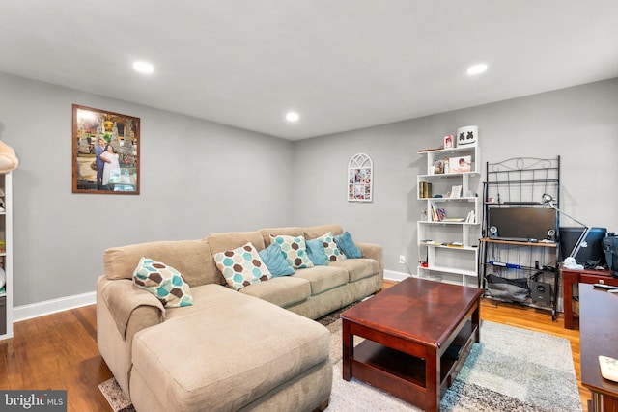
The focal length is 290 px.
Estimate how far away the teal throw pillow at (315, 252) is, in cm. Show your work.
Opposite edges: (311, 239), (321, 266)
Actual size ≈ 33.9 cm
Size in the image = √((321 - 311)² + (266 - 239)²) = 29 px
Distance = focal length × actual size / size in the image = 290 × 33.9 / 29 = 339.0 cm
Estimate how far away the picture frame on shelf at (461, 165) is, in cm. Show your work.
Opposite edges: (448, 164), (471, 164)
Actual size ≈ 30.2 cm
Size in the image = 471 - 448 = 23 px
Distance = focal length × actual size / size in the image = 290 × 30.2 / 23 = 380.8 cm
